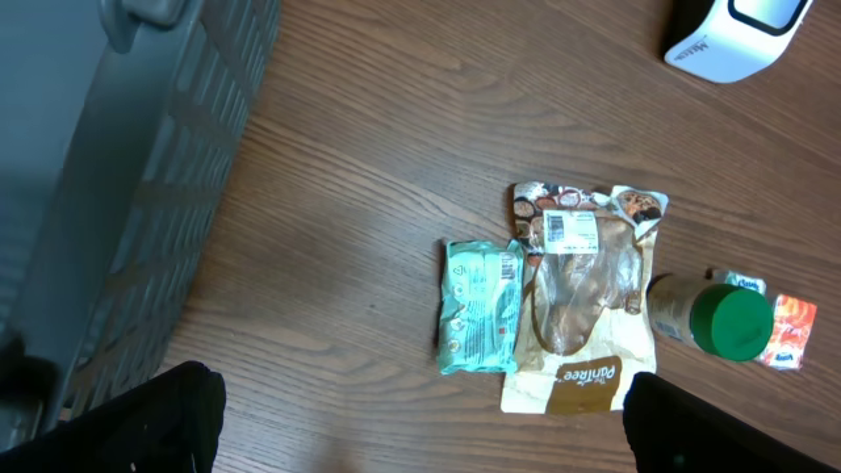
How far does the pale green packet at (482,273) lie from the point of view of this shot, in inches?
That's 15.1 in.
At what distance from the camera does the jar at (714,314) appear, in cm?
36.3 cm, roughly.
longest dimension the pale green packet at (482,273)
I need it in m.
It's about 0.114 m long.
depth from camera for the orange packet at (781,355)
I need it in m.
The depth is 0.450 m.
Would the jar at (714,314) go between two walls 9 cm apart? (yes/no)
Yes
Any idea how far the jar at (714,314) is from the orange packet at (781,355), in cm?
It's about 16.9 cm.
